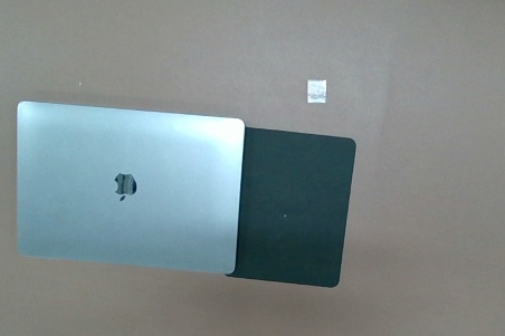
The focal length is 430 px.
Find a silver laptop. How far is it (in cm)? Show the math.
Position in the image: (124, 186)
Edges: (17, 178), (239, 196)
Apparent span = √((239 - 17)² + (196 - 178)²) = 223 px
Physical span ≈ 30.3 cm
Distance = focal length · physical span / apparent span = 430 · 30.3 / 223 = 58.4 cm
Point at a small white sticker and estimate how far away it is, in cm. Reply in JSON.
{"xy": [315, 86], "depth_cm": 56.8}
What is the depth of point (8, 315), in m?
0.620
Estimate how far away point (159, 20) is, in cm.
56.0
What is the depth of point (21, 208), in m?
0.590
